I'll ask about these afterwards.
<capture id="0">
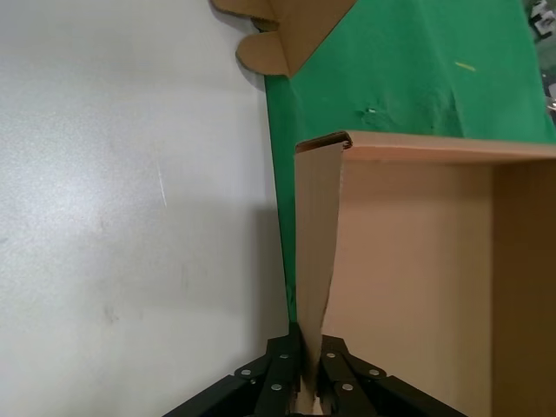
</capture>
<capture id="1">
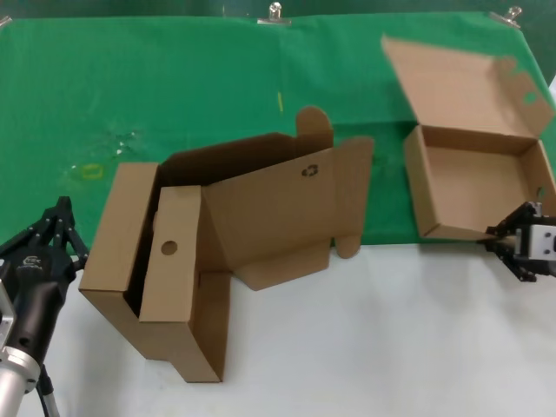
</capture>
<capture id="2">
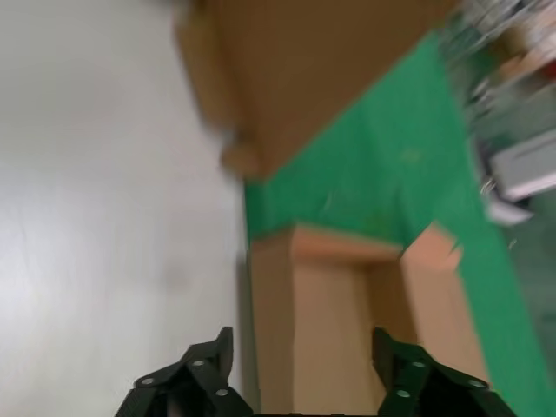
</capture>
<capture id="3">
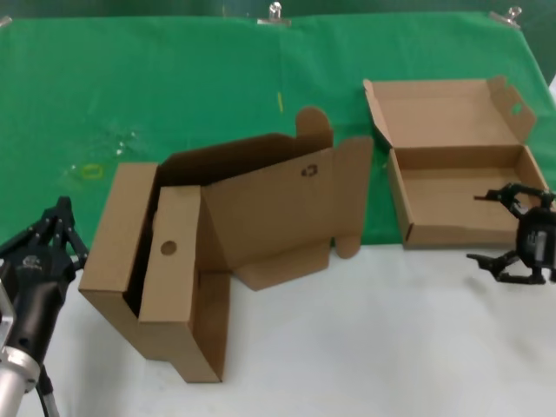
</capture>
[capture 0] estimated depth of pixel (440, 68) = 43.8 cm
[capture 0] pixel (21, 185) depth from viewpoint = 19.1 cm
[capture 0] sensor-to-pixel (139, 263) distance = 21.3 cm
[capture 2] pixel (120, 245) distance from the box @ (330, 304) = 22.1 cm
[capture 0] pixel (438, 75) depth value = 43.3 cm
